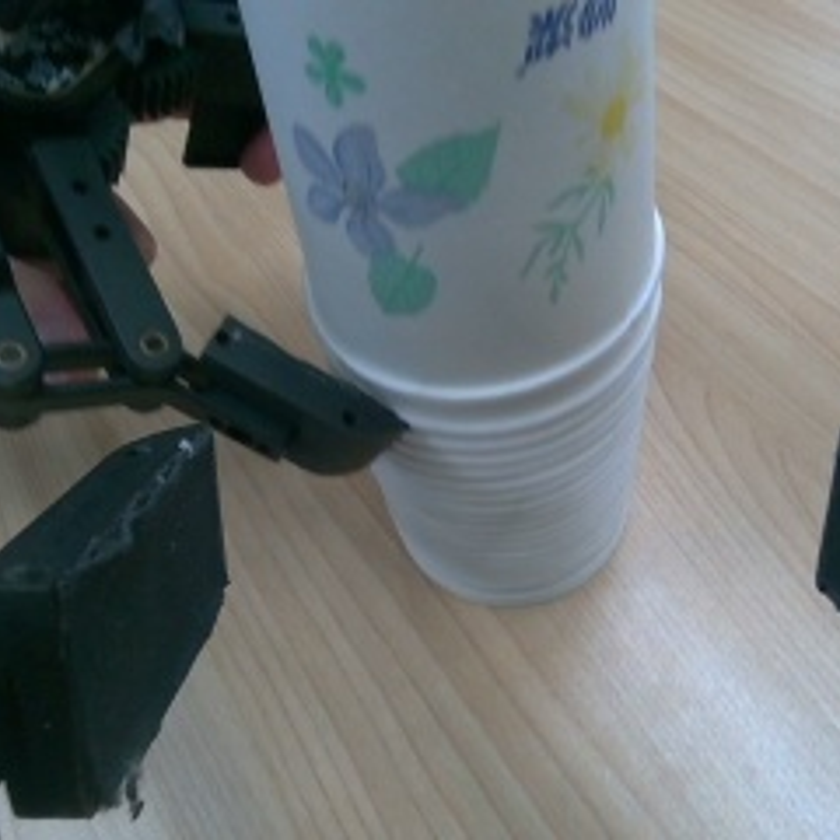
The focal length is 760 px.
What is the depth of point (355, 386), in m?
0.146
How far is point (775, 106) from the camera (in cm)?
32.4
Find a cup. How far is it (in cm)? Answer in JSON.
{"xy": [463, 113], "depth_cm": 9.9}
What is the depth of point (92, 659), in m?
0.066
